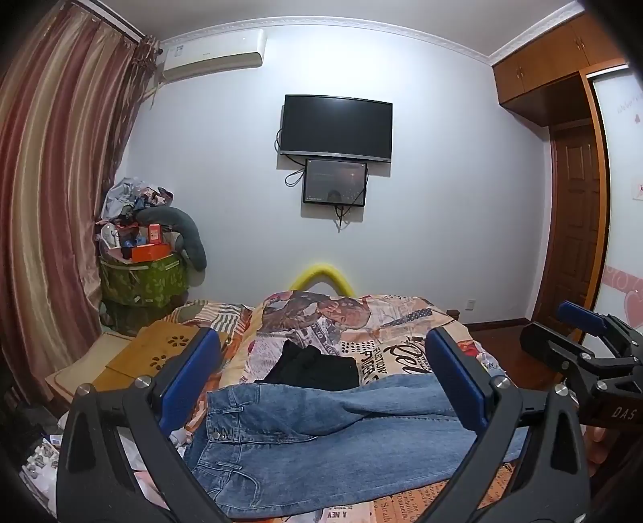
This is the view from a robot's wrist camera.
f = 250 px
Okay, the spot at (x=305, y=338) versus the spot at (x=224, y=98): which one's closer to the camera?
Answer: the spot at (x=305, y=338)
Tell me the distance from the viewpoint to the spot at (x=419, y=338).
Answer: 75 cm
What's the depth of the spot at (x=170, y=183) in this frame?
Answer: 154 cm
distance camera the spot at (x=375, y=68)
Answer: 140 cm
